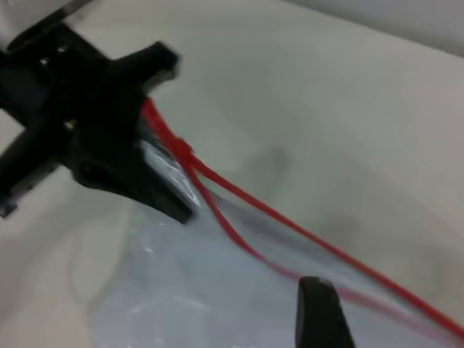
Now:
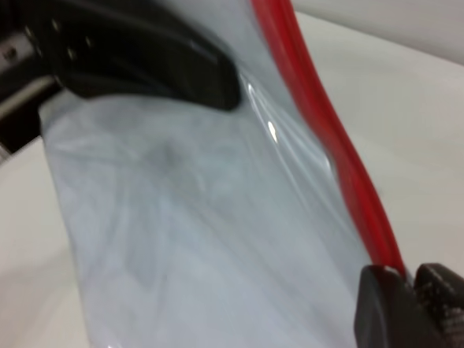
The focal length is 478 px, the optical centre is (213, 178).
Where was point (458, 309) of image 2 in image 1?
on the gripper
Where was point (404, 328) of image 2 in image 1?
on the gripper
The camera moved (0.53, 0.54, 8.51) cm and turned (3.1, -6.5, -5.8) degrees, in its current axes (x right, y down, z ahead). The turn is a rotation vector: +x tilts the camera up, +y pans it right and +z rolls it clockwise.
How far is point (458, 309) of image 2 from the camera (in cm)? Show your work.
Same point in image 1: it moves with the camera, so can't triangulate
Estimated depth ≈ 9.6 cm
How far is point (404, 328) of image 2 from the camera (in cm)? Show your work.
Same point in image 1: it moves with the camera, so can't triangulate
Estimated depth ≈ 8.9 cm
